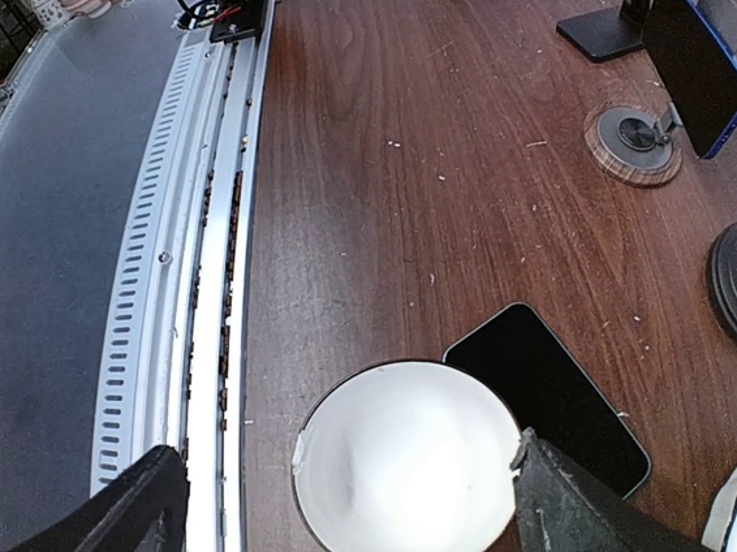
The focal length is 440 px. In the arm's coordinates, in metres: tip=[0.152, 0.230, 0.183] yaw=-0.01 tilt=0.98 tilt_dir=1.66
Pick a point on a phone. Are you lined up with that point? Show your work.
Phone: pixel (514, 356)
Going straight down, the gripper lands at: (389, 477)
Gap right in the picture ≈ 0.079 m
Gap up in the picture ≈ 0.068 m
Picture right, in the arm's axes = (cos(yaw), sin(yaw)) = (cos(-0.01), sin(-0.01)) = (1.000, -0.010)
Picture up, in the arm's axes = (-sin(yaw), cos(yaw)) = (0.010, 1.000)
Move = gap right * picture right + gap up * picture up = 0.079 * (1.000, -0.010) + 0.068 * (0.010, 1.000) = (0.080, 0.067) m
New position = tip + move = (0.152, 0.230) + (0.080, 0.067) = (0.232, 0.297) m
Length of the move = sqrt(0.080^2 + 0.067^2) = 0.104 m
Lined up (within 0.02 m)? 0.104 >= 0.02, so no
